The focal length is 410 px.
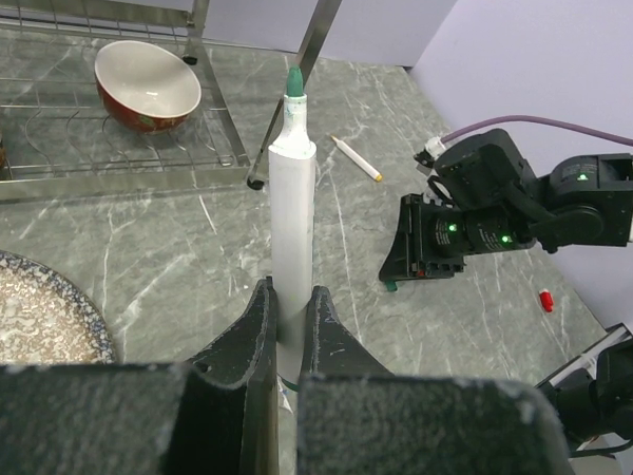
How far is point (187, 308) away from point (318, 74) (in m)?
0.558

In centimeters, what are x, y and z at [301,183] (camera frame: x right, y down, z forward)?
(-0.4, -1.4, 10.7)

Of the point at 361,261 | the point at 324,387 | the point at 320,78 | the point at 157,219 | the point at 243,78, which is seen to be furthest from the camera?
the point at 320,78

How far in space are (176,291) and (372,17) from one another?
0.691 meters

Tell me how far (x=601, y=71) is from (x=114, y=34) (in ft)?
2.613

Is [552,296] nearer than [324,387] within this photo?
No

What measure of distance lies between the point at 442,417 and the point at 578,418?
608 mm

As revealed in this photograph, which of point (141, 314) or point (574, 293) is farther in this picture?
point (574, 293)

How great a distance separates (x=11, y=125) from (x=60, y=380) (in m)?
0.566

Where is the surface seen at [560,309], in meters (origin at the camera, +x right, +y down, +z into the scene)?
(0.415, 0.123, 0.693)

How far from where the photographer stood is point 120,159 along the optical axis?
1.662ft

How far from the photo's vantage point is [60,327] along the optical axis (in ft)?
1.200

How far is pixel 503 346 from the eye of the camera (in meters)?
0.588

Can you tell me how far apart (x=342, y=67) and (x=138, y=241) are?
0.596 m

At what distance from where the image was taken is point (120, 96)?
497mm

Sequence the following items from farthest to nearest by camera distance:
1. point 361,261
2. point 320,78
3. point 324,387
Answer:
point 320,78 > point 361,261 > point 324,387

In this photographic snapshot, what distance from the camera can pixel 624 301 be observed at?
2.393ft

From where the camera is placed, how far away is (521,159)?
0.390 metres

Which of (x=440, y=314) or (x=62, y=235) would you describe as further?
(x=440, y=314)

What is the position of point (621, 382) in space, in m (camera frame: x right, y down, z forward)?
(0.341, 0.162, 0.452)

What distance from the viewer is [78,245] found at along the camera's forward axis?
1.397ft

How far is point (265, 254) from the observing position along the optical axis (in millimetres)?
513

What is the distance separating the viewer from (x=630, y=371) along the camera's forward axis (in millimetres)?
453
